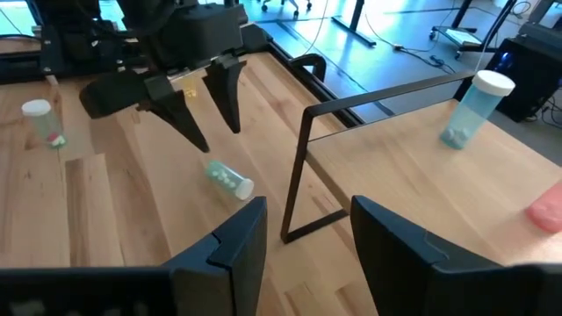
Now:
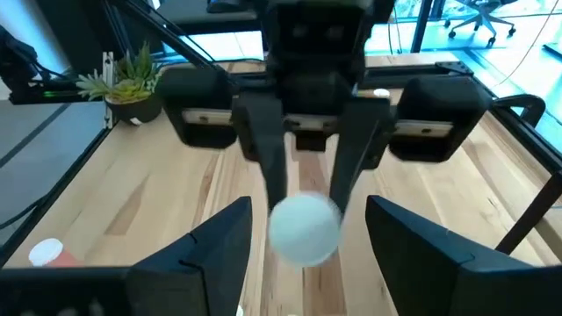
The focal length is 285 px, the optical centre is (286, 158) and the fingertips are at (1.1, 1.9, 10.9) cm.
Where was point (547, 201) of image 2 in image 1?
[306, 133]
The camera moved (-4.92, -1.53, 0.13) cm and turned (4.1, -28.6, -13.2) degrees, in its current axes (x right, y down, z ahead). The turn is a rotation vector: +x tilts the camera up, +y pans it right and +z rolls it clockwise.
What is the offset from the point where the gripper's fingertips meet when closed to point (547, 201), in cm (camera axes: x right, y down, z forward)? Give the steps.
In image 1: (306, 133)
Lens distortion: small
Without the rotation = (306, 133) rotated by (-4.1, 28.6, 13.2) degrees = (471, 176)
Disparity in x = 471 − 547 = -76 px
Pixels from centre = 471 − 286 = 185 px
Depth = (focal length × move right − pixels from centre × move ahead) / disparity = (285 × (-4.92) − 185 × 0.13) / (-76) = (-1402.2 − 24.05) / (-76) = -1426.25 / (-76) = 18.8 cm
Right of the camera ≈ 17.4 cm
Down from the camera ≈ 2.9 cm
Offset = (right, down, depth) − fingertips = (17.4, 2.9, 18.8) − (1.1, 1.9, 10.9) = (16.3, 1.0, 7.9) cm
Would the fingertips close on that exact spot? no
